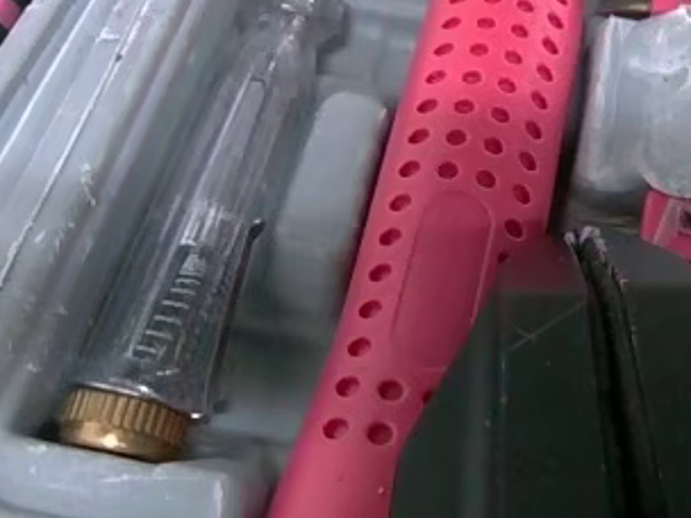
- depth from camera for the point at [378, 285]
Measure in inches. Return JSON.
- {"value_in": 4.1}
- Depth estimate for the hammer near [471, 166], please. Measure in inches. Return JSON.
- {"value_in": 4.3}
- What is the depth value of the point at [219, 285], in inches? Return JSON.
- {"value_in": 4.3}
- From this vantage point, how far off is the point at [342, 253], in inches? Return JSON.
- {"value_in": 4.4}
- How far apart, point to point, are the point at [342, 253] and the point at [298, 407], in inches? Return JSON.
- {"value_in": 0.7}
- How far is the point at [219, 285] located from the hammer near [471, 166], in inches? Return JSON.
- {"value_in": 1.3}
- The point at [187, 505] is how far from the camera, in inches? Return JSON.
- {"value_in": 3.6}
